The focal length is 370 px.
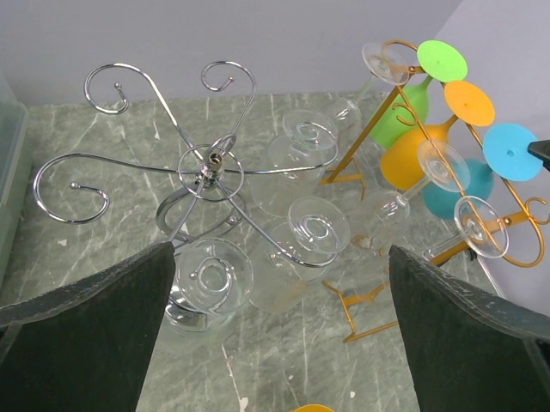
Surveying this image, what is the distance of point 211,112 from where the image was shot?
781mm

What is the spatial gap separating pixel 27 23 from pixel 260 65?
39.8 centimetres

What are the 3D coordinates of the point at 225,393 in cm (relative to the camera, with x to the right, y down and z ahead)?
(-7.0, 26.9, 53.1)

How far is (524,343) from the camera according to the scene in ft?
0.194

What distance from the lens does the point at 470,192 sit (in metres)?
0.467

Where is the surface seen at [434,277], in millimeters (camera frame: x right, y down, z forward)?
(46, 20, 103)

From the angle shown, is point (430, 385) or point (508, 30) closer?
point (430, 385)

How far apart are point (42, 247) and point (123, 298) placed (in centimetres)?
53.8

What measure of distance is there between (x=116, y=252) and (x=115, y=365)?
1.708ft

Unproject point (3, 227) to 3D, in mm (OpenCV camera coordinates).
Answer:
(-318, 26, 449)

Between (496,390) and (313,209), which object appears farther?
(313,209)

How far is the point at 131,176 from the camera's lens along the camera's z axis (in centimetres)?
65.4

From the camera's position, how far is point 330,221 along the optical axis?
1.028 ft

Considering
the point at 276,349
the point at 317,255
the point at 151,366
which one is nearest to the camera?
the point at 317,255

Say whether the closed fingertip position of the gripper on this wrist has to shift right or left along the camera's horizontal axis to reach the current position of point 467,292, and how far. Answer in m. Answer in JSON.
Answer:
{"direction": "right", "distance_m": 0.047}

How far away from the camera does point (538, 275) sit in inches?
29.62

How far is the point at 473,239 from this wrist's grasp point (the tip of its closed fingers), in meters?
0.287

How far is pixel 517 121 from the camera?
73.7 centimetres

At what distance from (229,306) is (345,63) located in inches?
29.74

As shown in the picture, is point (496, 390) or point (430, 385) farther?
point (430, 385)

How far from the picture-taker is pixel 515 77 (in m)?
0.727

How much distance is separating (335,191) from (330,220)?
1.540ft

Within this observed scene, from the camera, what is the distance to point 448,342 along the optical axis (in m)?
0.089

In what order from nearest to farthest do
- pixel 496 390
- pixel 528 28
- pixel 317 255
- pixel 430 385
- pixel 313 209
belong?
1. pixel 496 390
2. pixel 430 385
3. pixel 317 255
4. pixel 313 209
5. pixel 528 28

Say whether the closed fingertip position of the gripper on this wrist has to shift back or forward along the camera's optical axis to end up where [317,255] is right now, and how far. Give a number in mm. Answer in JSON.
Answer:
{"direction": "forward", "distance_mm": 142}

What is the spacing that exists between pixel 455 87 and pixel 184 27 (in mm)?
452

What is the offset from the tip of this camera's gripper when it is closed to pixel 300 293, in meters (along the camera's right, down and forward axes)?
(0.021, 0.060, 0.185)
